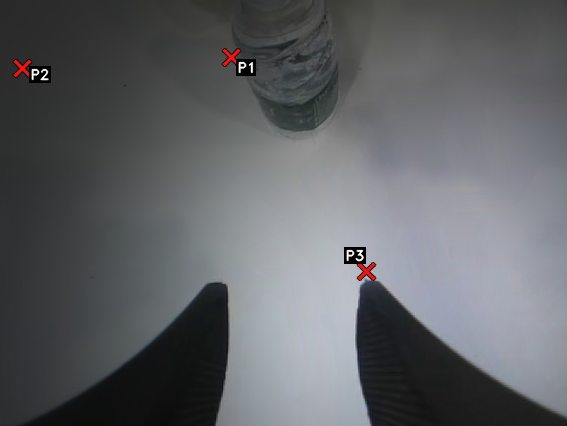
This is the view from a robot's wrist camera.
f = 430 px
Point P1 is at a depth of 36.9 centimeters.
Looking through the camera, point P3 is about 32.2 centimeters away.
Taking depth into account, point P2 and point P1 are 19.2 centimeters apart.
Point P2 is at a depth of 39.5 centimeters.
